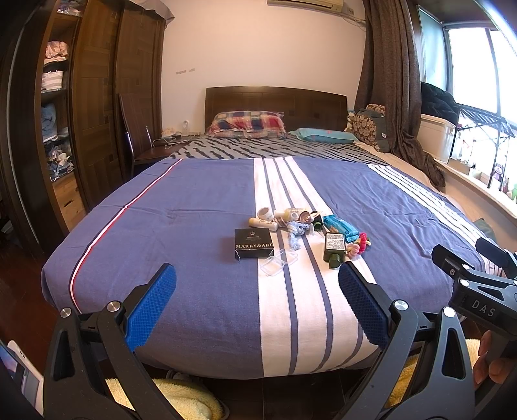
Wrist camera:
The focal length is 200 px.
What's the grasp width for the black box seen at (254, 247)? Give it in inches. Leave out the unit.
2.7
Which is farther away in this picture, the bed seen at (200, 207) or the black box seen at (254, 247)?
bed
